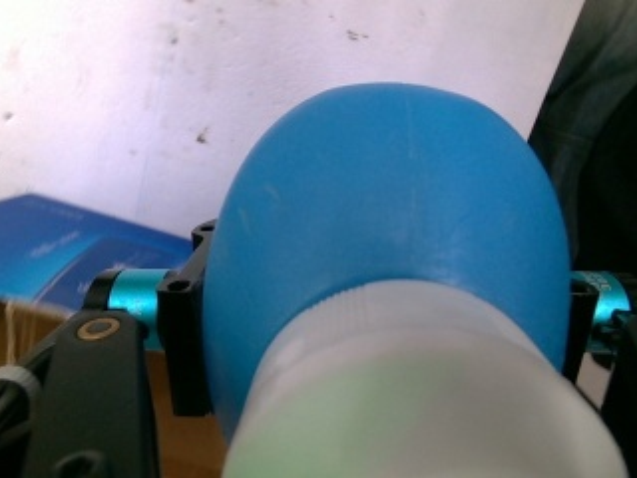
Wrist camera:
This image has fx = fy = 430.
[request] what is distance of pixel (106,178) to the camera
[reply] 0.359 m.
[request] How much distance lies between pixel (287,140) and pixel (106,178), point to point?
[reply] 0.316 m.
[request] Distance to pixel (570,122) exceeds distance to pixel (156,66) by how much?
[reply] 0.111 m.
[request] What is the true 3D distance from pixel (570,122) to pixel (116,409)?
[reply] 0.503 m.
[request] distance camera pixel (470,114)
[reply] 0.096 m.
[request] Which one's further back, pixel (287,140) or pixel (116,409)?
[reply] Pixel (287,140).
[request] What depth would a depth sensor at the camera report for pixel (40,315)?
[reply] 0.222 m.
